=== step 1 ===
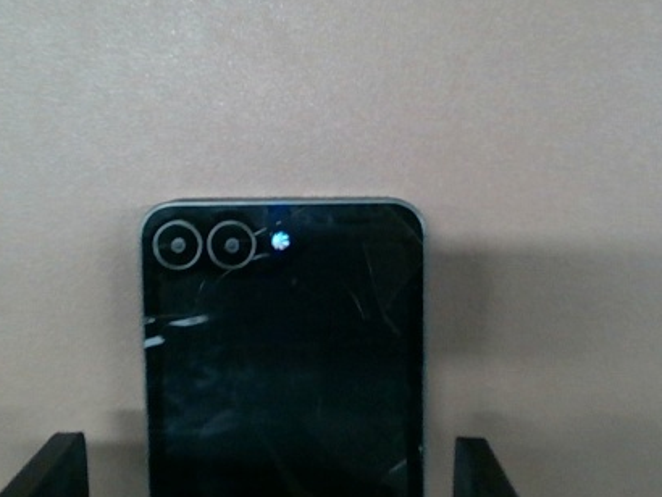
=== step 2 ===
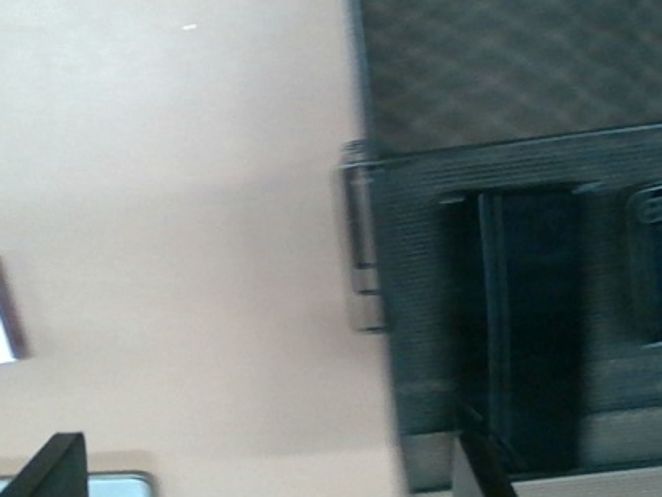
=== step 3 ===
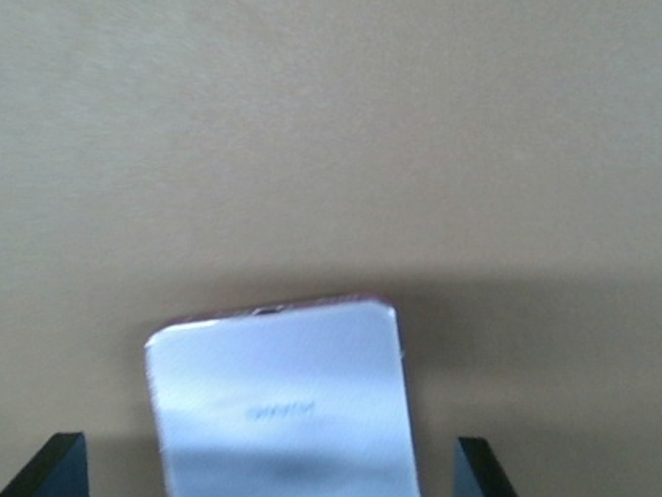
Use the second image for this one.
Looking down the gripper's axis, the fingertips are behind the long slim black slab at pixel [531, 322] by 16.9 centimetres.
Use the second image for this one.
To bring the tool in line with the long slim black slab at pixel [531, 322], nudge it right.
